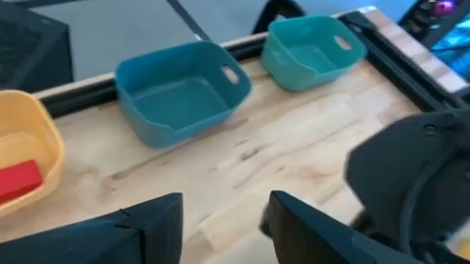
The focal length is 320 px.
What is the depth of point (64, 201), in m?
0.326
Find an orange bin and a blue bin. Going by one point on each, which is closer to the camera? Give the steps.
Orange bin: at (35, 118), depth ≈ 32.3 cm
Blue bin: at (136, 69), depth ≈ 38.6 cm
Depths: 32.3 < 38.6
Closer: orange bin
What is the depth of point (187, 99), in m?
0.436
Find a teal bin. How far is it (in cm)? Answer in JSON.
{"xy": [282, 64], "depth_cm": 47.4}
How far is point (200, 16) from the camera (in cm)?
198.9
